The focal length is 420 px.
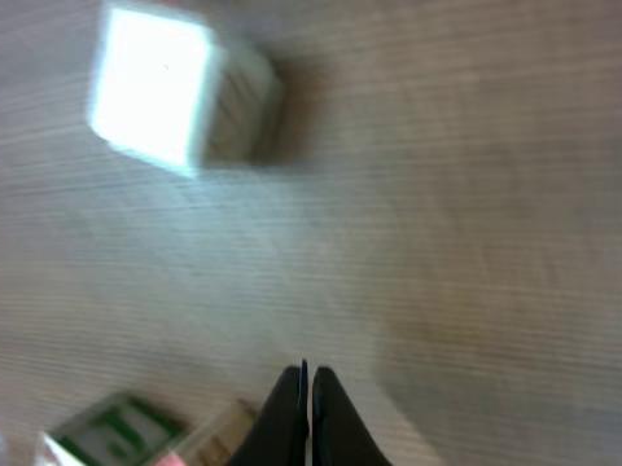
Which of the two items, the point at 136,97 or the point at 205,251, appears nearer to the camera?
the point at 136,97

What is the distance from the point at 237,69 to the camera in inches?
3.89

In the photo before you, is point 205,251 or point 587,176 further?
point 205,251

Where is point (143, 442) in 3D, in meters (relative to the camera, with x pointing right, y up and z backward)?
(-0.052, -0.065, -0.130)

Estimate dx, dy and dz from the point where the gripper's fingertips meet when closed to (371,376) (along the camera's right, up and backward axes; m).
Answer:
(0.017, -0.004, -0.020)

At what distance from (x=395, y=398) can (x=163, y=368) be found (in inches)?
3.04

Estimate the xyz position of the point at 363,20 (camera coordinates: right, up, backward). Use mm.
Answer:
(13, 54, -105)

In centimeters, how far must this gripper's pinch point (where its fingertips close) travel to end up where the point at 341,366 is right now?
2.4

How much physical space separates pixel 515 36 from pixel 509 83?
0.010m

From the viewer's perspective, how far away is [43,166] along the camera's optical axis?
151 mm

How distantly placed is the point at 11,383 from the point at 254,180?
0.463 ft

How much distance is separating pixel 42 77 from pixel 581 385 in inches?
7.39

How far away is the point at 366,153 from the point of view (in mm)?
108

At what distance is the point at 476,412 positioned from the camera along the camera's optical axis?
0.106 metres

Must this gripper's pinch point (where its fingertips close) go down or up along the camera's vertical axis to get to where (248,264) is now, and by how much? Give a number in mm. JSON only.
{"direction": "up", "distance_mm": 25}

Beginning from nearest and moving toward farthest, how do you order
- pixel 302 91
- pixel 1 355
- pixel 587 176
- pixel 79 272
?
pixel 587 176 < pixel 302 91 < pixel 79 272 < pixel 1 355

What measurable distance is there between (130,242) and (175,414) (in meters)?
0.060

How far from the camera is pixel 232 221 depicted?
12.5cm

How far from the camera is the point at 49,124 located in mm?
147

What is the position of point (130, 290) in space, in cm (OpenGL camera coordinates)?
(-6.1, -2.0, -14.2)

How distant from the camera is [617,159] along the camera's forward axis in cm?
8.9

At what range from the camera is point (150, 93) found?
94 millimetres

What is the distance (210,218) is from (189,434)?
0.074m

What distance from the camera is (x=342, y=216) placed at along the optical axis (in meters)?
0.112

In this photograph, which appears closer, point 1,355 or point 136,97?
point 136,97

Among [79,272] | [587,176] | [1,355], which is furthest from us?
[1,355]

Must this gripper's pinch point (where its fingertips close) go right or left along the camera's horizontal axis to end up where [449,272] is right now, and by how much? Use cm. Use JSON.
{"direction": "right", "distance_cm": 3.5}
